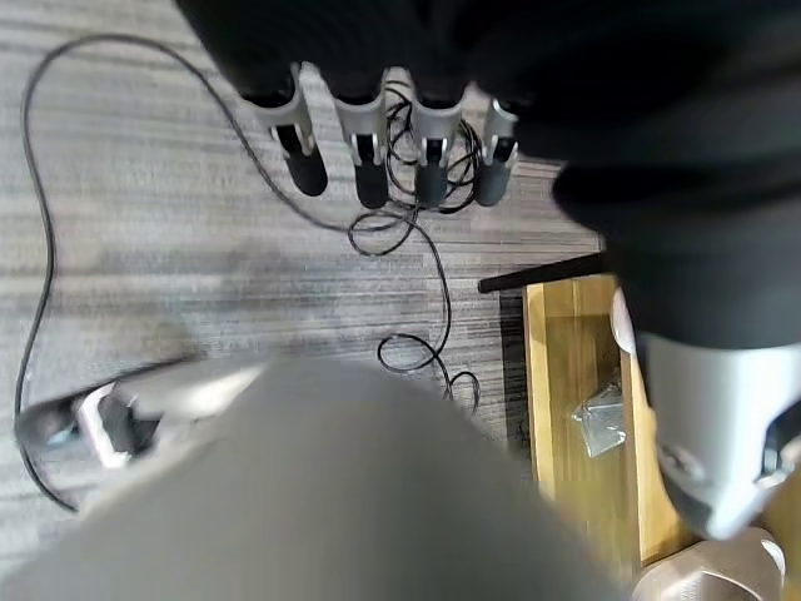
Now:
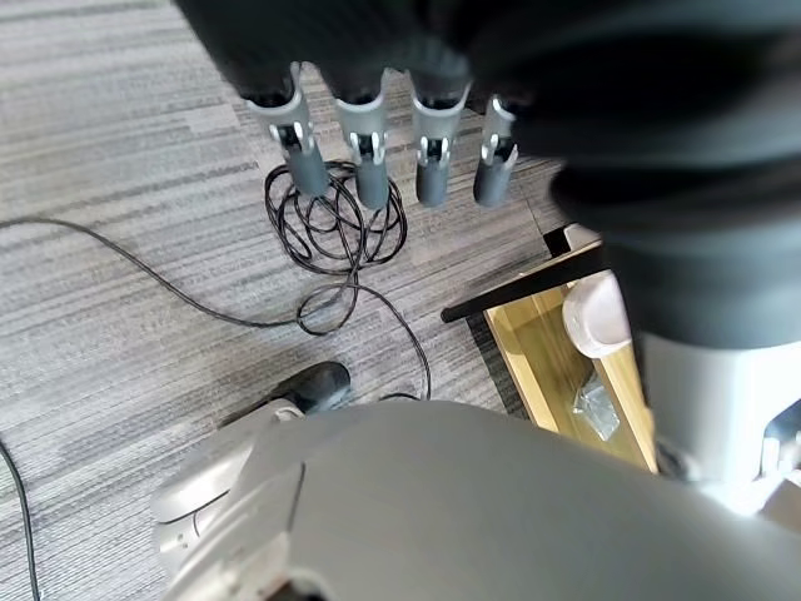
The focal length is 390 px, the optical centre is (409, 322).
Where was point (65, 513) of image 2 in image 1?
[81, 311]
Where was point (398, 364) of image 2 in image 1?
[422, 311]
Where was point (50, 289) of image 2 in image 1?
[146, 110]
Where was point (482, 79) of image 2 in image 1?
on the gripper
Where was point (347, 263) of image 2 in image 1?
[412, 200]
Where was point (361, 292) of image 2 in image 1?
[414, 231]
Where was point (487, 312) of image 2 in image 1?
[525, 294]
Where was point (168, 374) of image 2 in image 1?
[219, 229]
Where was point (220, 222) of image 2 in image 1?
[314, 115]
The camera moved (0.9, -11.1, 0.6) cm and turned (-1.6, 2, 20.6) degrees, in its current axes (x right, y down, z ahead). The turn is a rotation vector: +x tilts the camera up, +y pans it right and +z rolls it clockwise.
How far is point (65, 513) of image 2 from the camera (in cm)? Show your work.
Match in image 1: (81, 311)
Lens distortion: small
With the camera's turn undone = (81, 311) rotated by (1.6, -2, -20.6) degrees = (74, 422)
Disparity in y = 422 − 513 = -91 px
Pixels from centre = 422 − 322 = 100 px
Depth = (focal length × move down − pixels from centre × move ahead) / disparity = (390 × (-11.1) − 100 × 0.6) / (-91) = (-4329 − 60) / (-91) = -4389 / (-91) = 48.2 cm
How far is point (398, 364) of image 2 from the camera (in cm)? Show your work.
Match in image 1: (422, 311)
Lens distortion: small
With the camera's turn undone = (422, 311) rotated by (1.6, -2, -20.6) degrees = (402, 299)
Disparity in y = 299 − 364 = -65 px
Pixels from centre = 299 − 322 = -23 px
Depth = (focal length × move down − pixels from centre × move ahead) / disparity = (390 × (-11.1) − (-23) × 0.6) / (-65) = (-4329 − (-13.8)) / (-65) = -4315.2 / (-65) = 66.4 cm
